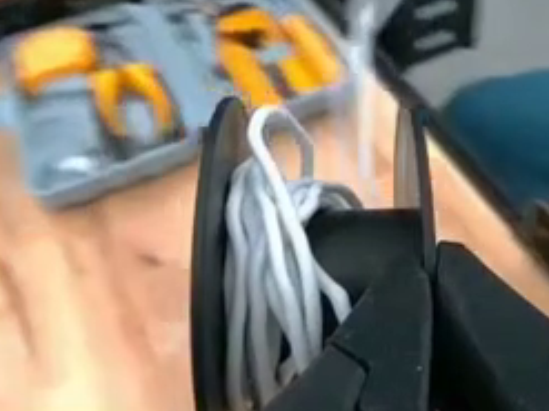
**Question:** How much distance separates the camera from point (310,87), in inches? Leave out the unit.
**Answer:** 21.7

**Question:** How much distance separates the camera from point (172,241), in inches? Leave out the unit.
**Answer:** 19.4

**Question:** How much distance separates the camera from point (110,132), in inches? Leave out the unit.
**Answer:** 21.5

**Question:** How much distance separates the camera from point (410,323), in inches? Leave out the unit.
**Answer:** 3.1

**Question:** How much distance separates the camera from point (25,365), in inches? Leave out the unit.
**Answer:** 17.7

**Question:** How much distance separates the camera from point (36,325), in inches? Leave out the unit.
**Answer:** 18.3

